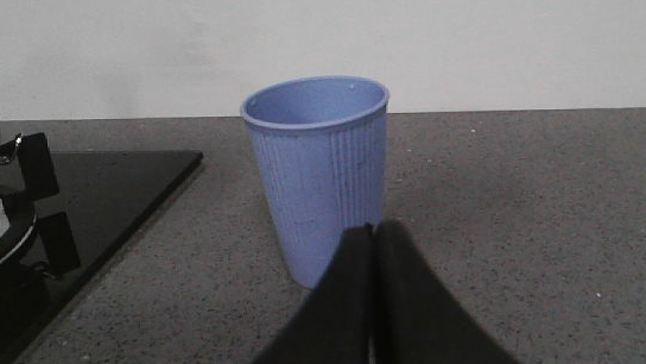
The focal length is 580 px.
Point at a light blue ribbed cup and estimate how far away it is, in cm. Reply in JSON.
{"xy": [316, 127], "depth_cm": 28.8}
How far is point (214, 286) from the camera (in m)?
0.352
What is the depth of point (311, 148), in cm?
29.2
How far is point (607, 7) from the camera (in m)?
0.540
